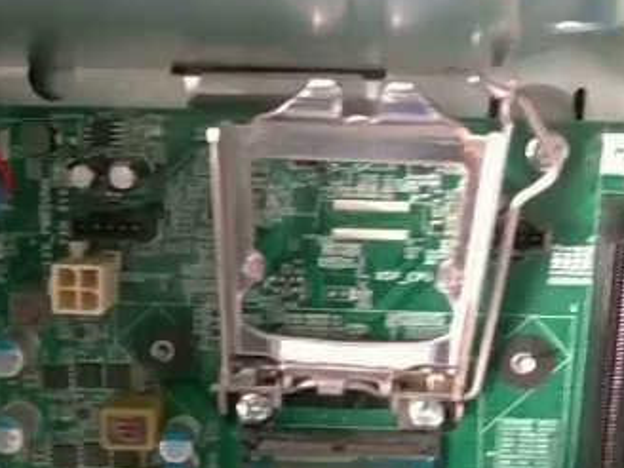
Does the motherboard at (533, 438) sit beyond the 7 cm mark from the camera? yes
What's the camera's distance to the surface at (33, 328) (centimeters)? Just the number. 15.3
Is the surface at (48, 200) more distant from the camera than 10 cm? yes
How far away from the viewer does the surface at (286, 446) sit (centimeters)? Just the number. 15.5
